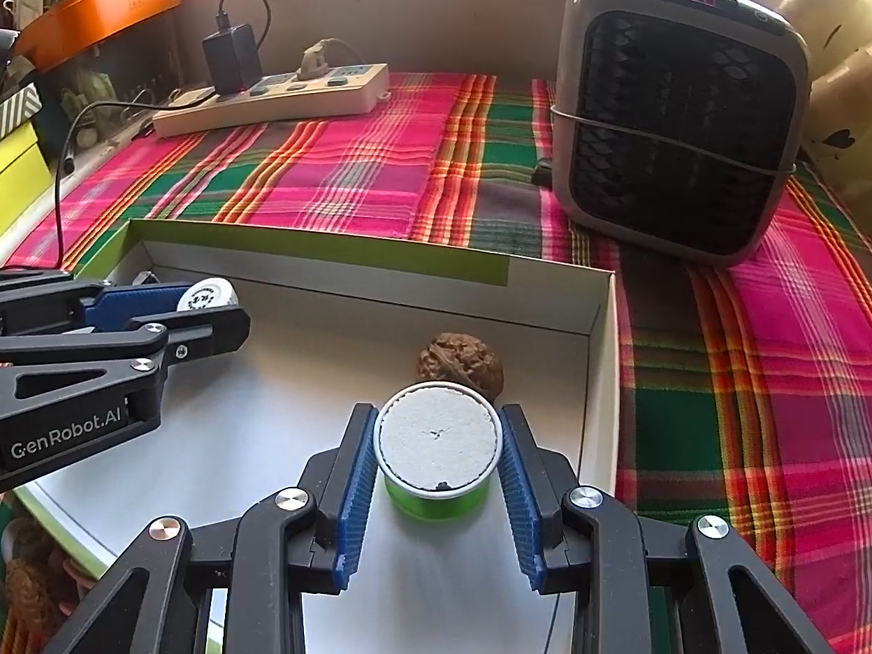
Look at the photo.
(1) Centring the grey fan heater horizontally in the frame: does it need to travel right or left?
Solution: left
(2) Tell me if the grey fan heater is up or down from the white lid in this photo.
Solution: up
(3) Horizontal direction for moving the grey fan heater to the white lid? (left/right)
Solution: left
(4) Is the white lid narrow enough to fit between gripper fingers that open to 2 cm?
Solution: No
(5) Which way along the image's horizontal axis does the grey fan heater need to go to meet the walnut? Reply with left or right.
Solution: left
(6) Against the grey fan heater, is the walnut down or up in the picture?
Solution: down
